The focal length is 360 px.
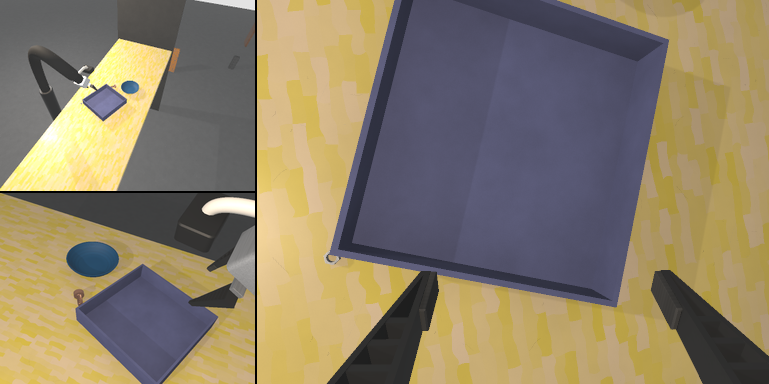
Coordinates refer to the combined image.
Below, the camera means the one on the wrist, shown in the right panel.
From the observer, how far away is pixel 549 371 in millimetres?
295

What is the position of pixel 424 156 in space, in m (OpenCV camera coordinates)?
(-0.068, -0.027, 0.277)

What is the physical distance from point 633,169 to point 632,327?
0.139 meters

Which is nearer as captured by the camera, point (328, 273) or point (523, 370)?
point (328, 273)

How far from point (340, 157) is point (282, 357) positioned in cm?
14.9

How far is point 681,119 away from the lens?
326 millimetres

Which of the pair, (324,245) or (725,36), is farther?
(725,36)

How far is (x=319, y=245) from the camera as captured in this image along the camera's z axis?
10.35 inches

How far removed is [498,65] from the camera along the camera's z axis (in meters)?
0.290

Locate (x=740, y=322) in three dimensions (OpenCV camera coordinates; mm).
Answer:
(211, 121, 333)

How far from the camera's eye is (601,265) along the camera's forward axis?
0.964 feet

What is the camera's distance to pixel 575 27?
284mm

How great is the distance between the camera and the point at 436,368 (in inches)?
10.91

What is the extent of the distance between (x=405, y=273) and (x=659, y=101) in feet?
0.860

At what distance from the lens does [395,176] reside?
0.272 meters

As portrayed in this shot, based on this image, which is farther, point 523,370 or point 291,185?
point 523,370
